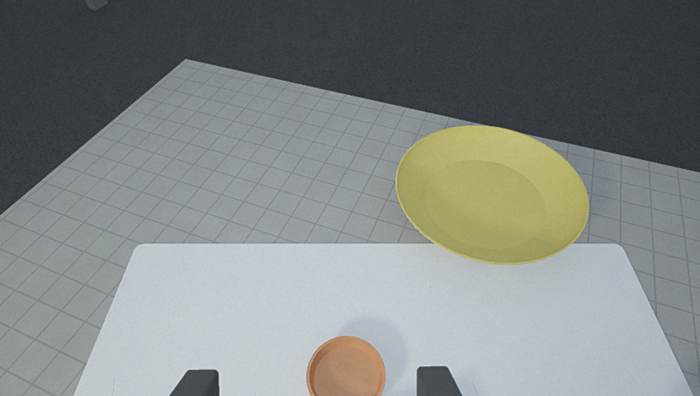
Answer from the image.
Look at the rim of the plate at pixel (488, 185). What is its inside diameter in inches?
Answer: 9.4
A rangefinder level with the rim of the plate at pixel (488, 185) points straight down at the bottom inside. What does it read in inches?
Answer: 1.2
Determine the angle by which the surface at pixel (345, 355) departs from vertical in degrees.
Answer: 90
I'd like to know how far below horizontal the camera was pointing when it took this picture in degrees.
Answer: 49
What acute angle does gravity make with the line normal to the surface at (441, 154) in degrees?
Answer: 30
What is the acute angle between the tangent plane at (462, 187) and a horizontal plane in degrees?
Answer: 0
